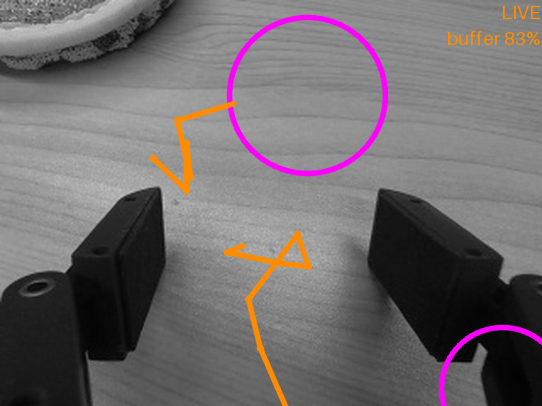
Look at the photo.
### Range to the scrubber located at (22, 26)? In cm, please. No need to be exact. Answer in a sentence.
From the viewpoint of this photo, the scrubber located at (22, 26) is 12 cm away.

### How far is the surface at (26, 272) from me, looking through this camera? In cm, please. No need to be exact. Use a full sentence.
The camera's distance to the surface at (26, 272) comes out to 10 cm.

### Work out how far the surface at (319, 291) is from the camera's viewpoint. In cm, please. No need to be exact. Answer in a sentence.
The photo places the surface at (319, 291) at a depth of 11 cm.

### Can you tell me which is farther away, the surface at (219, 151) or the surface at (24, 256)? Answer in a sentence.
In this photo, of the surface at (219, 151) and the surface at (24, 256), the more distant one is the surface at (219, 151).

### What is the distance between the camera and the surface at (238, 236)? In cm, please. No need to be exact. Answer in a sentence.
The z-distance from the camera to the surface at (238, 236) is 11 cm.

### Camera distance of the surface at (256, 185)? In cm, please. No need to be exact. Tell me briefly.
The surface at (256, 185) sits 12 cm from the camera.

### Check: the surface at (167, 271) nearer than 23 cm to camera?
Yes

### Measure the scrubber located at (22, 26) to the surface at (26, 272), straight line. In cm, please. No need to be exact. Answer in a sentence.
Taking depth into account, the scrubber located at (22, 26) and the surface at (26, 272) are 8 cm apart.

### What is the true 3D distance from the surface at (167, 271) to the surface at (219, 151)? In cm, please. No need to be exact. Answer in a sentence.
The real-world distance between the surface at (167, 271) and the surface at (219, 151) is approximately 4 cm.

